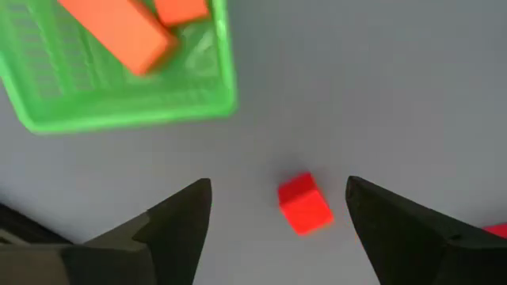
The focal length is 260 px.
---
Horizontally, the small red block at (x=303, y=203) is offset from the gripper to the right.
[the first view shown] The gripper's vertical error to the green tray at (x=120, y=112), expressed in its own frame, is 24 mm up.
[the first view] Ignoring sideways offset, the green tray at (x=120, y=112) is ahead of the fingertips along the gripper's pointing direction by 45 mm.
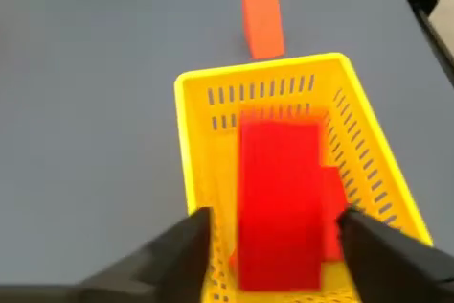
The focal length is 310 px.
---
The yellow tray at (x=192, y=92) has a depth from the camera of 200 mm.
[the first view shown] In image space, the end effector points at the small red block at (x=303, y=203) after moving down.
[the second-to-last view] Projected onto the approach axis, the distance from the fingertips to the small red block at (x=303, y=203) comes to 66 mm.
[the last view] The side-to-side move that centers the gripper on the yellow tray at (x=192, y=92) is 45 mm to the left.
